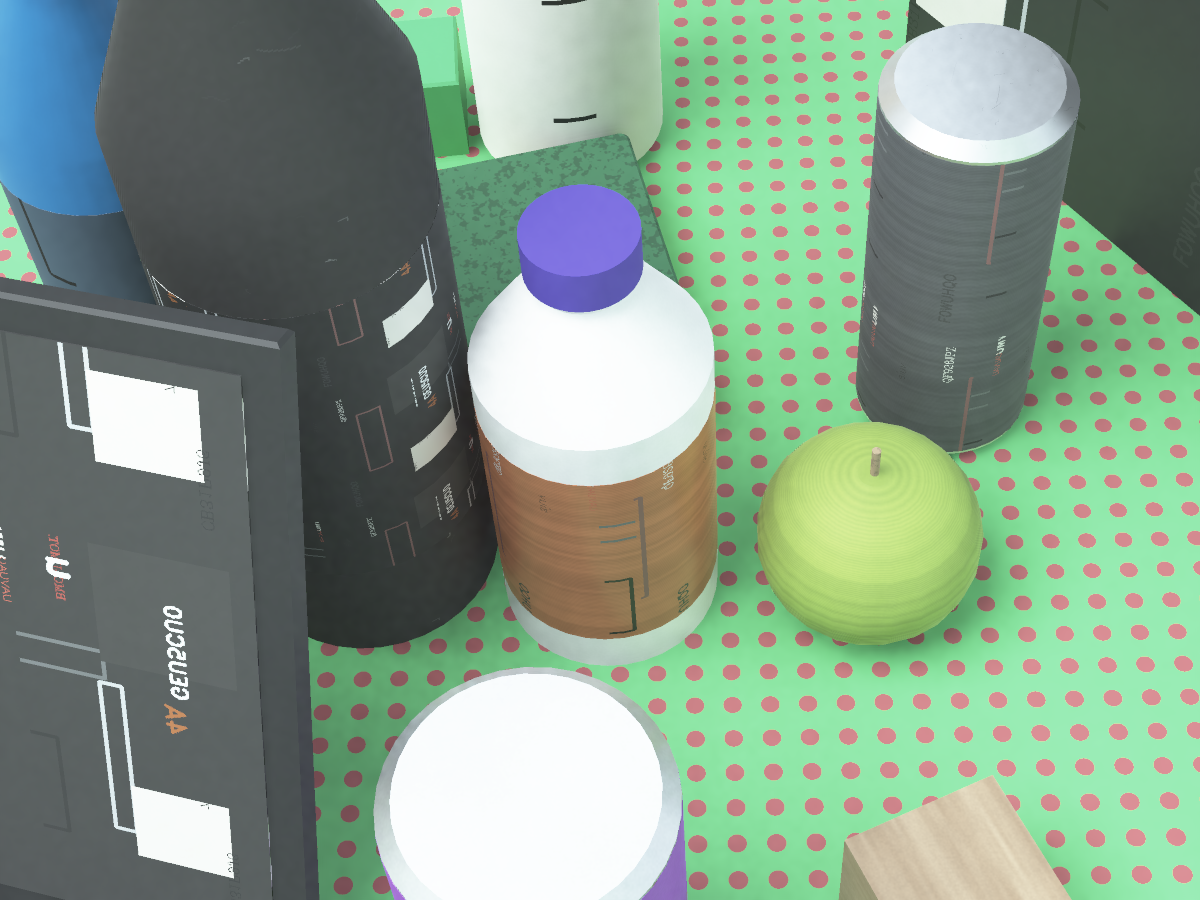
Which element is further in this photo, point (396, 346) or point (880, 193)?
point (880, 193)

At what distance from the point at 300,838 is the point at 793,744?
148 mm

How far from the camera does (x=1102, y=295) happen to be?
0.651 meters

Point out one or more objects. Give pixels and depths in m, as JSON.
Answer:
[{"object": "bottle", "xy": [598, 435], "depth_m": 0.492}]

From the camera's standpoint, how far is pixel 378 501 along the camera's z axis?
0.530 m

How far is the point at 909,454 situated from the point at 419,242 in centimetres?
15.5

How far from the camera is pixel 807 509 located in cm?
54.2

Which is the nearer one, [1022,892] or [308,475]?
[1022,892]

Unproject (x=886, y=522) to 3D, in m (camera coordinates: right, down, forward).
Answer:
(0.077, 0.020, 0.535)

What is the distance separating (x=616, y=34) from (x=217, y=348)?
26.7cm

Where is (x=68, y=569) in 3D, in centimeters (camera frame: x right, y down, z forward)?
(-12.3, 2.8, 45.9)

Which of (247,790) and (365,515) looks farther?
(365,515)

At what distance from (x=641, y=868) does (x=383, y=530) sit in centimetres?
16.1

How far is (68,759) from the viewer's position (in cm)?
49.2

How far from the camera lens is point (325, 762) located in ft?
1.851

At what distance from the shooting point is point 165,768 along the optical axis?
48.4cm

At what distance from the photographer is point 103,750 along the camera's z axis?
0.487 metres

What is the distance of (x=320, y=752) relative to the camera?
566 millimetres
